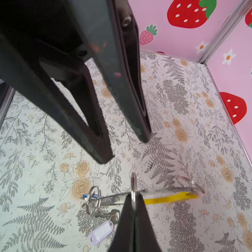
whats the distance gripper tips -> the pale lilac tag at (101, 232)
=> The fingertips are 24.0 cm from the pale lilac tag at (101, 232).
